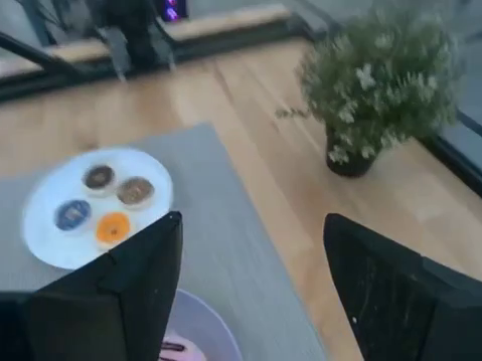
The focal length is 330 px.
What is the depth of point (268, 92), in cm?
61.6
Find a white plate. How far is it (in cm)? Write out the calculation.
Position in the image: (62, 249)
Opposite edges: (26, 244), (158, 162)
Apparent size = √((158 - 26)² + (244 - 162)²) = 155 px
Actual size ≈ 19.9 cm
Depth = focal length × actual size / apparent size = 330 × 19.9 / 155 = 42.4 cm
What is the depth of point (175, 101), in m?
0.613
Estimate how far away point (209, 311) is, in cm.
33.7
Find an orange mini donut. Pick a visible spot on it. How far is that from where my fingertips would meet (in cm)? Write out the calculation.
Where the fingertips would meet: pixel (257, 236), depth ≈ 10.9 cm
Orange mini donut: pixel (112, 229), depth ≈ 40.7 cm
Ahead = object depth - fingertip depth = 40.7 - 10.9 = 29.8 cm
Right of the fingertips ≈ -15.2 cm
Down from the fingertips ≈ 4.2 cm
Total distance = √(ahead² + right² + down²) = √(29.8² + (-15.2)² + 4.2²) = 33.7 cm
